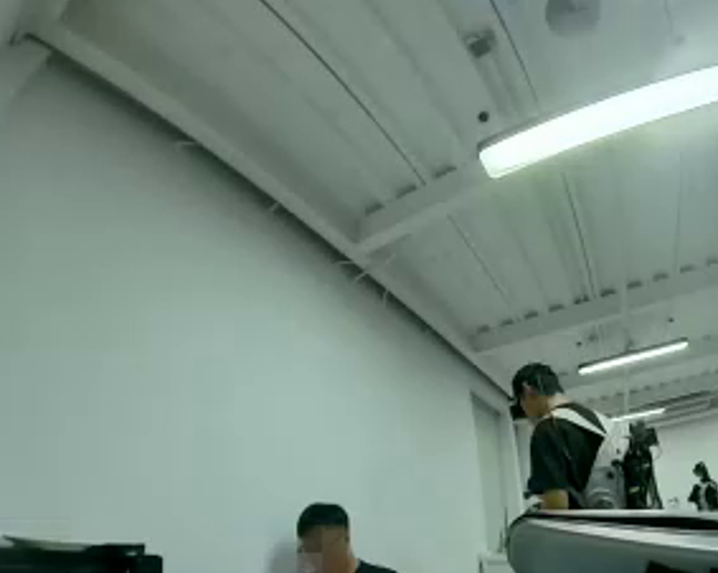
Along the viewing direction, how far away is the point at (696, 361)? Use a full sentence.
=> From the viewpoint of this photo, the point at (696, 361) is 3.40 meters away.
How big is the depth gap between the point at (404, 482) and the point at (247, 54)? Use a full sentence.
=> From the camera, the point at (404, 482) is more distant than the point at (247, 54) by 0.52 meters.
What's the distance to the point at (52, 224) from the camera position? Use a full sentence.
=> From the viewpoint of this photo, the point at (52, 224) is 1.09 meters away.
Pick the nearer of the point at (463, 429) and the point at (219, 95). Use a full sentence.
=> Checking the point at (463, 429) against the point at (219, 95), the one with less depth is the point at (219, 95).
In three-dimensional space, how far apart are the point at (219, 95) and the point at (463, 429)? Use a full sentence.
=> Measured point to point, the point at (219, 95) and the point at (463, 429) are 2.87 meters apart.
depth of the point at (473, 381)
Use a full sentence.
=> In this image, the depth of the point at (473, 381) is roughly 3.51 meters.
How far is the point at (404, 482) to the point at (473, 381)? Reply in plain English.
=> Straight-line distance, the point at (404, 482) to the point at (473, 381): 1.69 meters.
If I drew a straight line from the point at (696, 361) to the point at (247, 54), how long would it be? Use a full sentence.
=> The segment joining the point at (696, 361) and the point at (247, 54) has a length of 4.85 meters.
